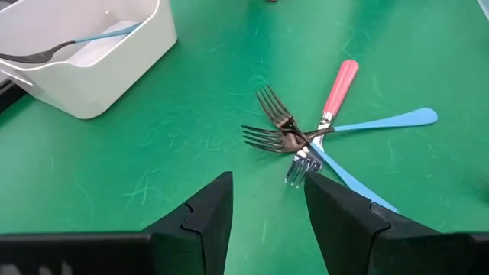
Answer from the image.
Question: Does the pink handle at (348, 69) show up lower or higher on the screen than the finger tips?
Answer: Higher.

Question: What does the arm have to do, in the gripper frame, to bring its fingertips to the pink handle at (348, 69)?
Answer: 0.109 m to the right / 0.035 m up / 0.205 m forward.

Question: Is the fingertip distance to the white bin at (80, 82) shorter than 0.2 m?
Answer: Nope.

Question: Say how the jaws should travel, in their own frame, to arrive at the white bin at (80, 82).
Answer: 0.179 m to the left / 0.025 m up / 0.156 m forward.

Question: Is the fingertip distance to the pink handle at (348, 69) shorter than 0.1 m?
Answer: Nope.

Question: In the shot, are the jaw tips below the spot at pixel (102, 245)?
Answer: Nope.

